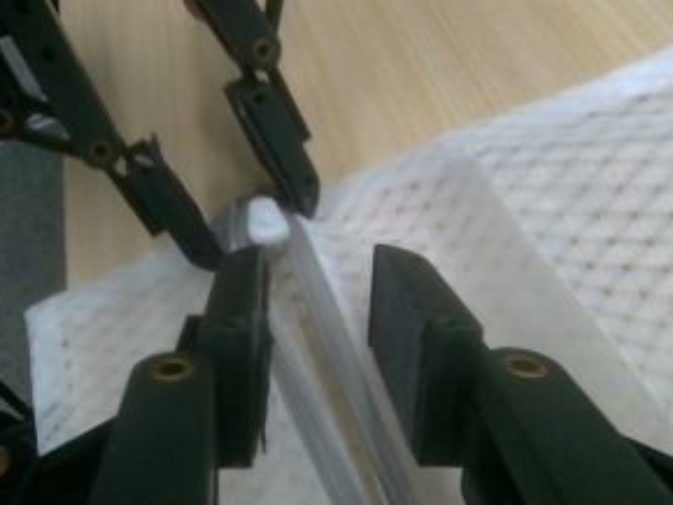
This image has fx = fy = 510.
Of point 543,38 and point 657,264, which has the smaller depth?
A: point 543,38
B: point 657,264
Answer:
B: point 657,264
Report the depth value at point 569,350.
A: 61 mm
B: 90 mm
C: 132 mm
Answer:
C: 132 mm
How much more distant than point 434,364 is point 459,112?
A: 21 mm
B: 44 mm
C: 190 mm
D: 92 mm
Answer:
D: 92 mm
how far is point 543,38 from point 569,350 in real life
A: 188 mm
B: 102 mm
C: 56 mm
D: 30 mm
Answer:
B: 102 mm
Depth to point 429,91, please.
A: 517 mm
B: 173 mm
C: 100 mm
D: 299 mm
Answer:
B: 173 mm
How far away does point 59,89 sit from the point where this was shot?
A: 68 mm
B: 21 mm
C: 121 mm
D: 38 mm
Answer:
C: 121 mm
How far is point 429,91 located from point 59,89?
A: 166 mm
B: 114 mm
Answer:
B: 114 mm
